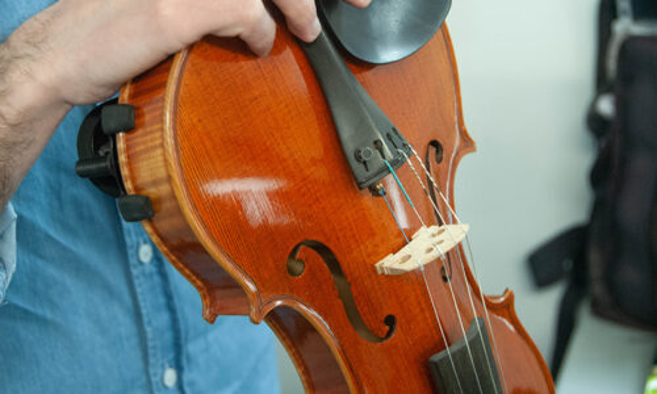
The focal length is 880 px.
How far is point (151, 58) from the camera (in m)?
0.31
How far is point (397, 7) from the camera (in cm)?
37.3
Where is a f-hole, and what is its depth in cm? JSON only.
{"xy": [340, 286], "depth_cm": 35.4}
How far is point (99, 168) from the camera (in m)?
0.32
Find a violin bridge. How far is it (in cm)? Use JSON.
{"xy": [423, 248], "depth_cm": 37.1}
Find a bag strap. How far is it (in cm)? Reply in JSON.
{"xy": [560, 268], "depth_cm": 73.5}
